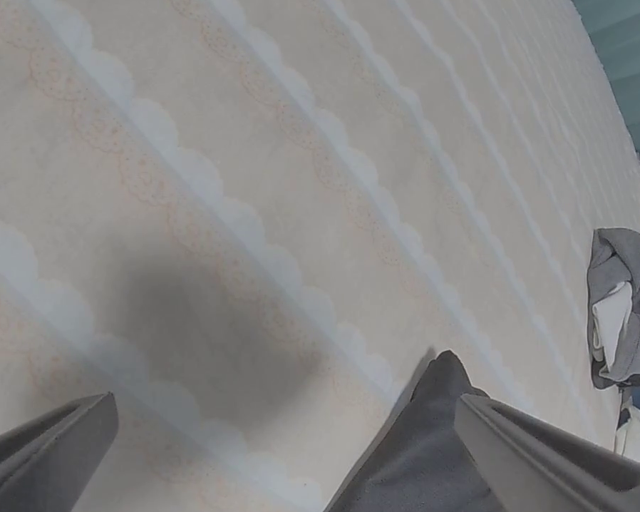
Looking at this photo, is the surface at (326, 303) farther from the camera than the surface at (479, 58)? Reply YES or NO.

NO

Am I right that the surface at (269, 135) is closer to the camera than the surface at (206, 300), or not? Reply YES or NO.

NO

Tell me how far into the scene the surface at (269, 163) sits, measured from the camera. Reply in plain English.

It's roughly 17.4 cm from the lens.

How much larger is the depth of the surface at (549, 93) than that of the surface at (132, 26)? Reply in plain English.

Depth difference is 31.9 cm.

